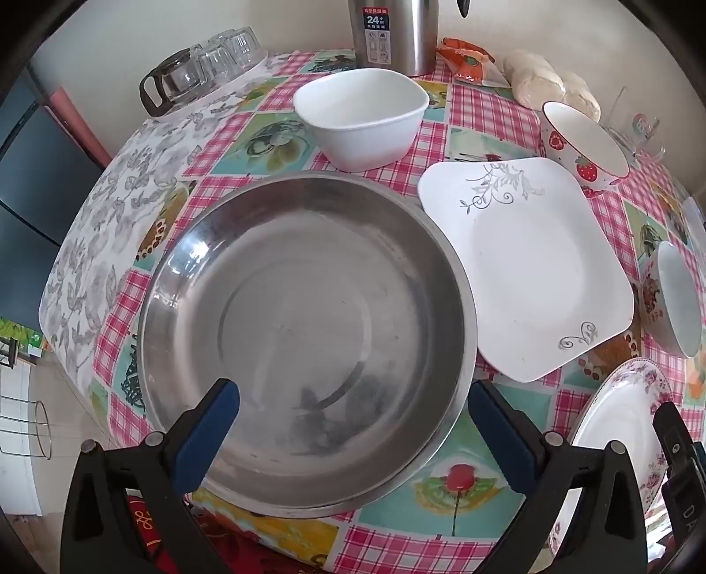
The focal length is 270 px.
In the real scene, the surface at x=318, y=96 and the steel basin at x=305, y=340 are separated by nine inches, point to point.
In camera coordinates, the surface at x=348, y=357 has a depth of seven inches.
Along the camera's viewing axis, the steel basin at x=305, y=340 is seven inches out.
